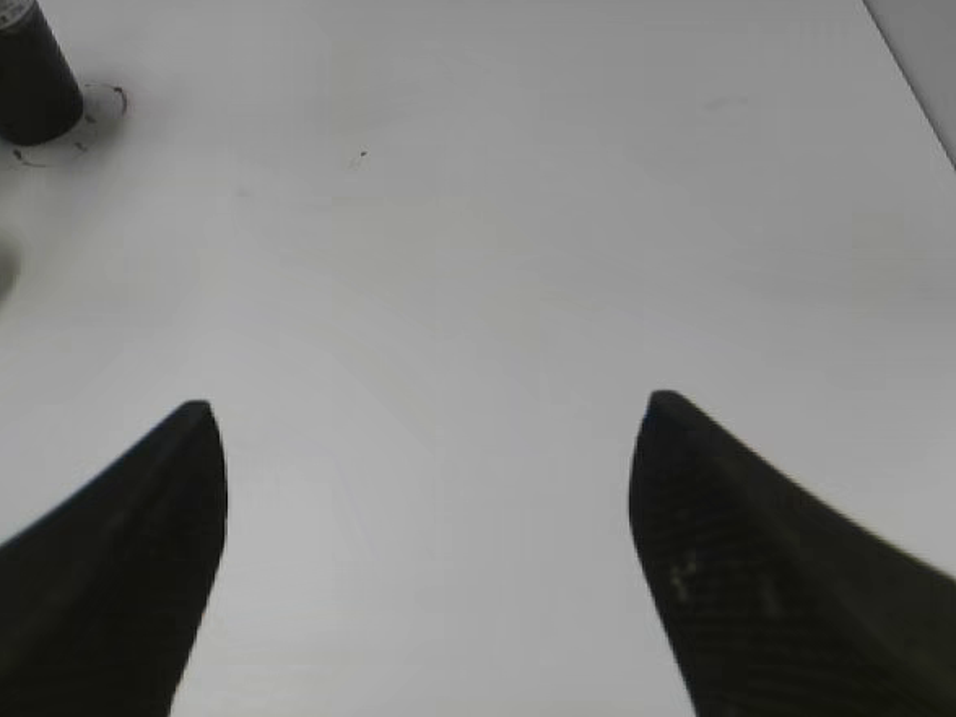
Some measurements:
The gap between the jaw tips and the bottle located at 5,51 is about 0.408 m.
